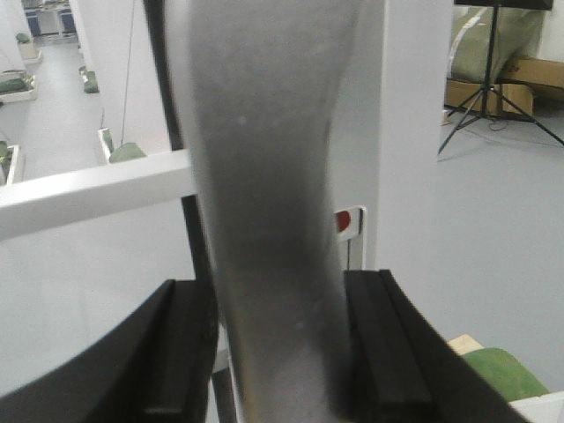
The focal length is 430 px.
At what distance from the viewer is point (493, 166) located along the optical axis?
2.302m

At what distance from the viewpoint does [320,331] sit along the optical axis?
91 mm

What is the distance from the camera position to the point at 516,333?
128.2 cm

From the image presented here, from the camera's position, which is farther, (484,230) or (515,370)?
(484,230)

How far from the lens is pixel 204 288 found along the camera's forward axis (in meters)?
0.103

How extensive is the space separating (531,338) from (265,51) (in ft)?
4.798

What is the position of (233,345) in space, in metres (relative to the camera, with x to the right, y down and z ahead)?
(-0.009, 0.033, 0.095)

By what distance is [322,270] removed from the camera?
8.7cm

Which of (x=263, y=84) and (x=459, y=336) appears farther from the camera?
(x=459, y=336)

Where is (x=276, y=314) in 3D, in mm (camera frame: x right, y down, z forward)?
(1, 24, 89)

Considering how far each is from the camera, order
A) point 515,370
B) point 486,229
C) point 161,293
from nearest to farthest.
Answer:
1. point 161,293
2. point 515,370
3. point 486,229

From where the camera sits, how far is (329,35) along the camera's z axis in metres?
0.071

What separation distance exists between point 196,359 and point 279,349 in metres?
0.018

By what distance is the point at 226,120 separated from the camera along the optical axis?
7.3 cm

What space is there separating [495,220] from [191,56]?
200.1cm

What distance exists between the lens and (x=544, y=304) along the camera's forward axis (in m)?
1.375

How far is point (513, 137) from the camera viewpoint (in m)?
2.602

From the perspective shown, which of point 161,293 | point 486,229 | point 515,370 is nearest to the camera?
point 161,293

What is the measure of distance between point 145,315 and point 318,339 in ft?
0.118

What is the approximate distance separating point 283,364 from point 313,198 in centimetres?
3.7

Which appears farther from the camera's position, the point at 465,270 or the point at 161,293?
the point at 465,270

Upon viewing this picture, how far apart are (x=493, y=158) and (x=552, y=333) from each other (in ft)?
4.324

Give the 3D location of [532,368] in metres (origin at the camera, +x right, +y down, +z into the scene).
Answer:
(0.696, 0.468, 1.189)
